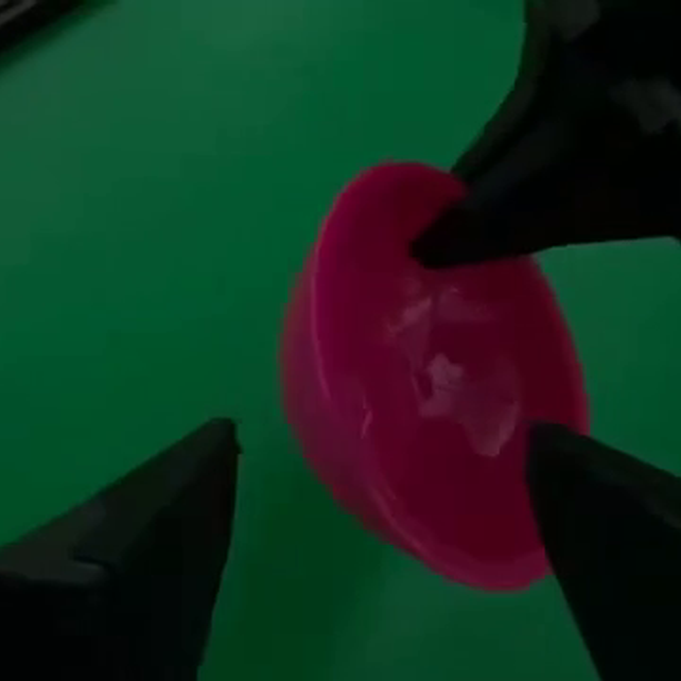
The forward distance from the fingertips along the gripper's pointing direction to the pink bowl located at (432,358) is 3.7 inches.
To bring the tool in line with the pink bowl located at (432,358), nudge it right.
